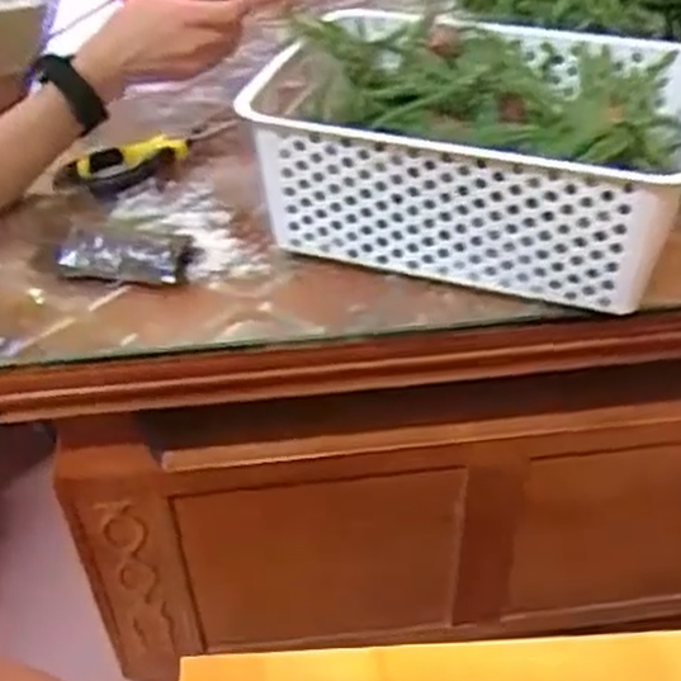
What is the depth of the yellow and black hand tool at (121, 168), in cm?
76.6
